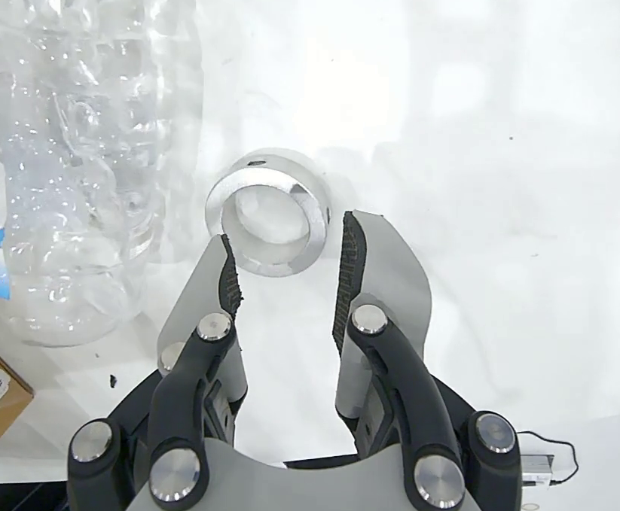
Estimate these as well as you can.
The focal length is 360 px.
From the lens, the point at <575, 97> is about 0.26 m away.
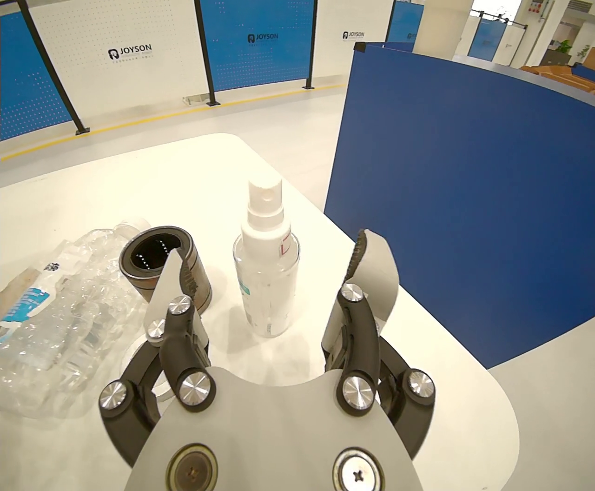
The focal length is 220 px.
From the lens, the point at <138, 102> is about 2.32 m away.
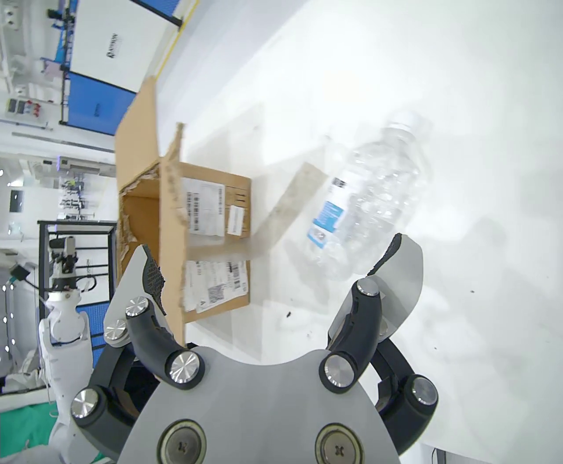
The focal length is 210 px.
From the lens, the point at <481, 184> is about 0.17 m away.
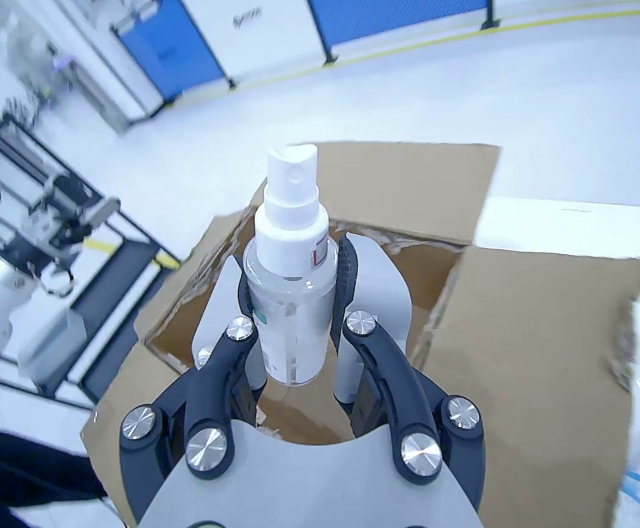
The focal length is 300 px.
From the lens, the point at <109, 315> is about 1.19 m away.
